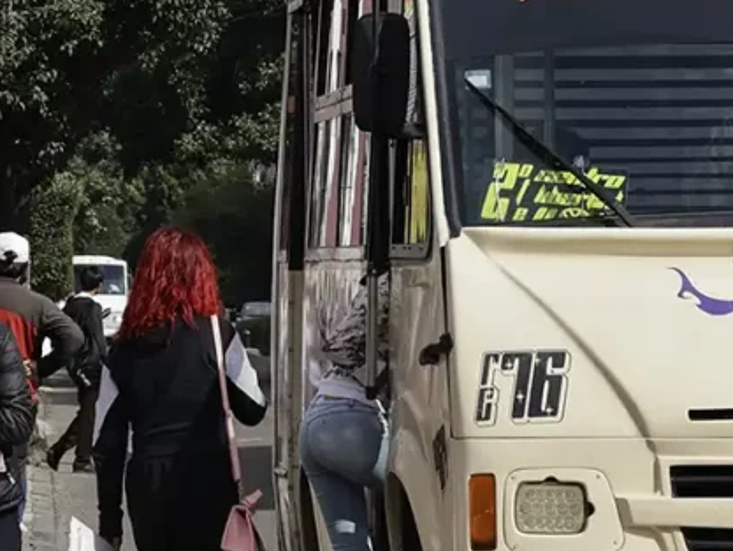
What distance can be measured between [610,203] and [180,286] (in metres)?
1.42

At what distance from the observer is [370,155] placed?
961cm

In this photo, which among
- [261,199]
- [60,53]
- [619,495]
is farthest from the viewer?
[261,199]

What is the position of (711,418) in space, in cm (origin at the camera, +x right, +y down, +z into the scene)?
(88, 36, 816)

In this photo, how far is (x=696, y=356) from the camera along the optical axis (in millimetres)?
8204

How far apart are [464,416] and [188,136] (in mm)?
31796

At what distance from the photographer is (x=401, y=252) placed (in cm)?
905

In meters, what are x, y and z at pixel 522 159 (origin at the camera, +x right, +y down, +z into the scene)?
(0.42, -0.31, 8.69)

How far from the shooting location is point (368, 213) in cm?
963

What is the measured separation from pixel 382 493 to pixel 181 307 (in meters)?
0.91

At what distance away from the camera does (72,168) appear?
57.8 metres

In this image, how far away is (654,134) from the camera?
8.71m

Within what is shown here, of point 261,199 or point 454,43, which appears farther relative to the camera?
point 261,199

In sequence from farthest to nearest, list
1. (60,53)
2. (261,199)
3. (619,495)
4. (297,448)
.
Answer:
(261,199)
(60,53)
(297,448)
(619,495)

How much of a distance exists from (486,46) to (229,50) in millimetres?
31688

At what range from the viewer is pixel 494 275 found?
836 cm

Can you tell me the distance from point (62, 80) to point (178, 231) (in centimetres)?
2704

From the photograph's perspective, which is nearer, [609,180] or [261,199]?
[609,180]

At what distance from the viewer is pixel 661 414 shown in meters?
8.17

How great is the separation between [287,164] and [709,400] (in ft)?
13.9

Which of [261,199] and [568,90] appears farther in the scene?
[261,199]

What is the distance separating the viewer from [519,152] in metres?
8.71

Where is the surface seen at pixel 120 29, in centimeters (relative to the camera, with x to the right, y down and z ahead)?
(-282, -282, 3668)
